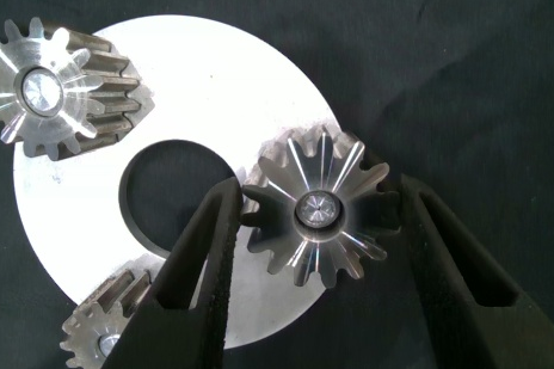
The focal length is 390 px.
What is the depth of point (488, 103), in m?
0.14
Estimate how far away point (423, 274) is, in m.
0.10
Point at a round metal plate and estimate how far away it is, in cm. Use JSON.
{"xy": [234, 94], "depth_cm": 13.9}
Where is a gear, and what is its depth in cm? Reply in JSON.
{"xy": [56, 87], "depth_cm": 11.7}
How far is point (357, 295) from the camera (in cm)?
16.6
